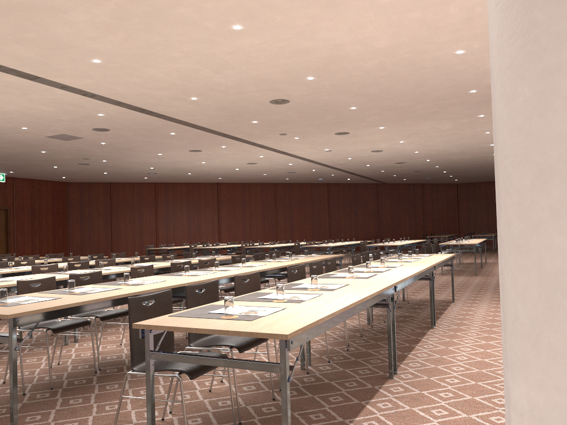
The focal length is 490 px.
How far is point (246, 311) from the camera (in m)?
3.030
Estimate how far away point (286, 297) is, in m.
3.610
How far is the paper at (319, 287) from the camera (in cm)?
421.0
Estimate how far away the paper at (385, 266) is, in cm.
624.3
